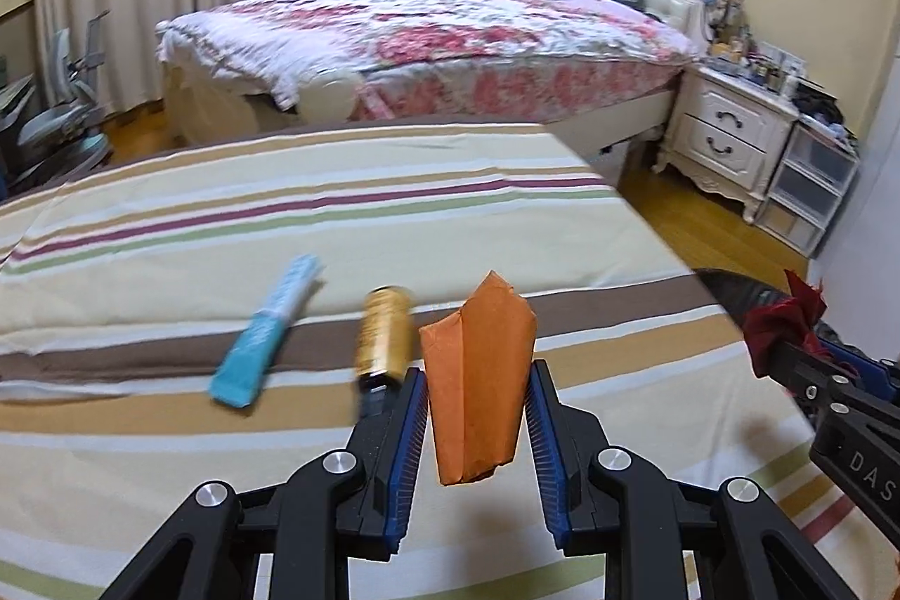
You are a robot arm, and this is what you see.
<question>Compute the depth of the blue wrapper in camera coordinates. Answer in cm.</question>
<answer>19.1 centimeters</answer>
<question>How wide is the folded orange paper, so I know how far to open the claw? Answer in cm.</question>
<answer>2.8 centimeters</answer>
<question>hey which is further back, the striped sheet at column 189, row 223 or the floral cover</question>
<answer>the floral cover</answer>
